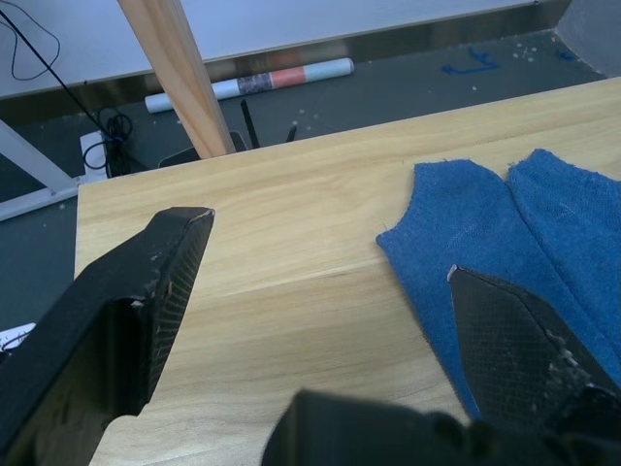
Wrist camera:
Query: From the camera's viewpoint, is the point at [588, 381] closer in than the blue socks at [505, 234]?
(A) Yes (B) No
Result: (A)
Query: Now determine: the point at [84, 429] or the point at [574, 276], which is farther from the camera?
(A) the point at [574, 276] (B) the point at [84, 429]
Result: (A)
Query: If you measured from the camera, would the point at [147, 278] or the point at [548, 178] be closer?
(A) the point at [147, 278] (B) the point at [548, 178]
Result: (A)
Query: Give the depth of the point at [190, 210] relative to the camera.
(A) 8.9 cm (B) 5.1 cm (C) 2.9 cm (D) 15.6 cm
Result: (A)
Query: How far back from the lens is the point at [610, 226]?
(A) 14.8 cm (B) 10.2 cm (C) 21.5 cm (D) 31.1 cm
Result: (C)
